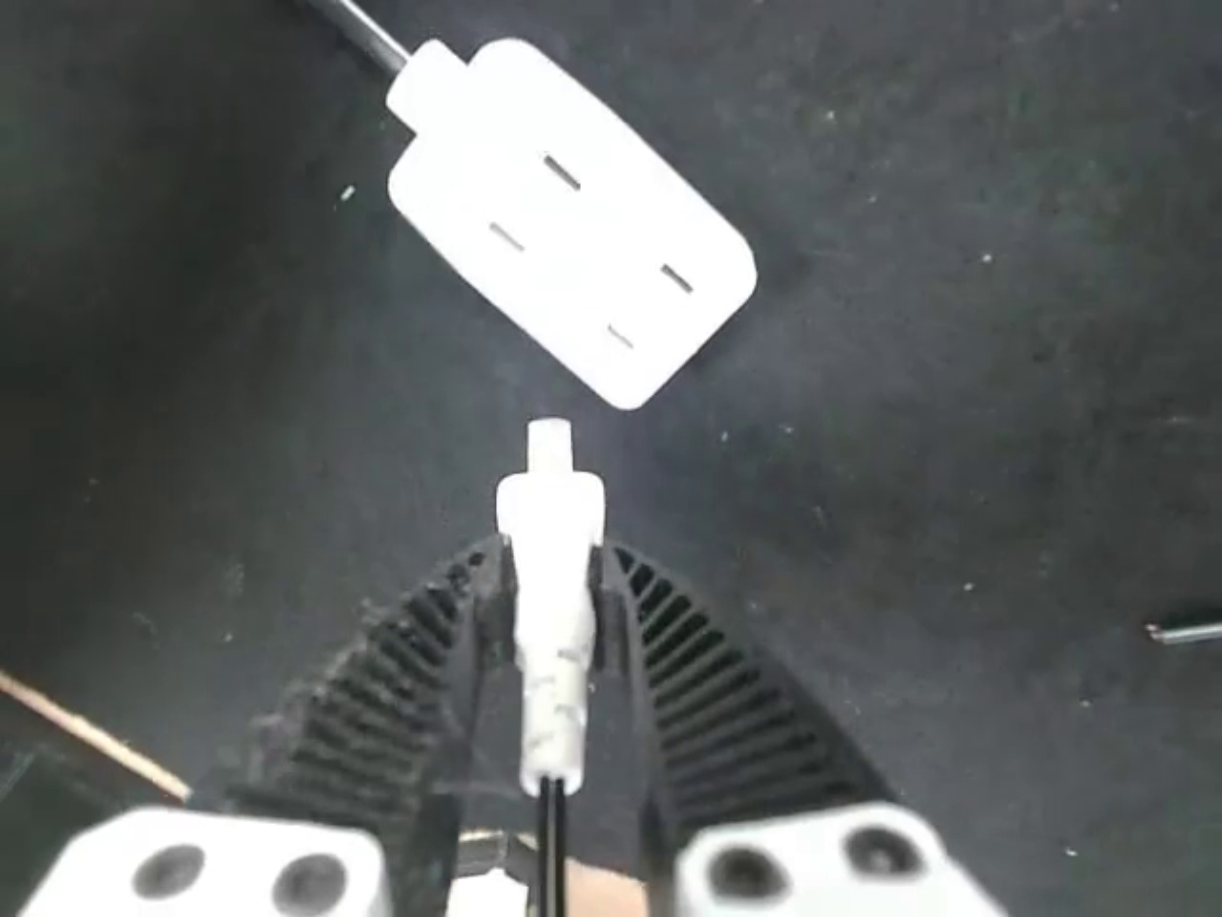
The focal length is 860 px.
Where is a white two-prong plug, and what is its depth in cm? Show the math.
Pixel: (552, 509)
Opposite edges: (550, 419), (550, 780)
Apparent size = 780 - 419 = 361 px
Physical size ~ 5.3 cm
Depth = focal length * physical size / apparent size = 860 * 5.3 / 361 = 12.6 cm
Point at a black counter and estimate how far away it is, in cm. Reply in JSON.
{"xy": [993, 438], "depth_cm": 15.3}
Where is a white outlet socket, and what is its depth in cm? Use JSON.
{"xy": [571, 220], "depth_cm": 13.3}
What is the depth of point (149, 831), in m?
0.075
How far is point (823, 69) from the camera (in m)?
0.128
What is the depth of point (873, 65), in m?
0.127
